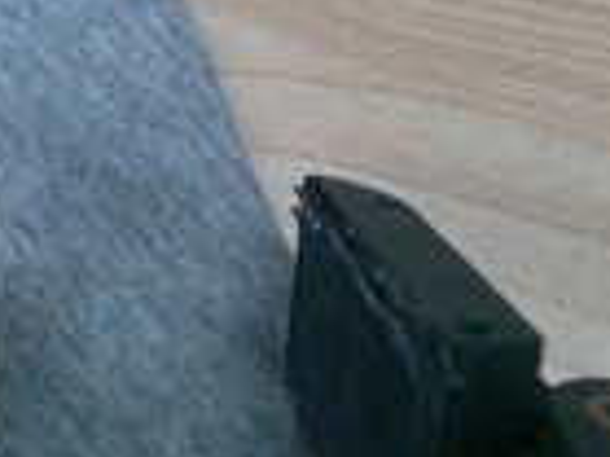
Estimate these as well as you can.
Question: Of the two, the surface at (410, 309) and the surface at (2, 274), which is closest to the camera?
Answer: The surface at (410, 309), it seems.

Question: Of the two, the surface at (283, 112) and the surface at (432, 322), which is closest to the camera?
Answer: The surface at (432, 322), it seems.

Question: Of the two, the surface at (432, 292) and the surface at (423, 2), which is closest to the camera?
Answer: The surface at (432, 292), it seems.

Question: How far from the camera would you say the surface at (326, 314) is?
Answer: Depth: 90 mm.

Question: Please determine how far apart the surface at (432, 292) and the surface at (283, 112) are.
Answer: My estimate is 55 mm.

Question: distance from the surface at (2, 274) to the surface at (423, 2)?
Answer: Estimated: 67 mm.

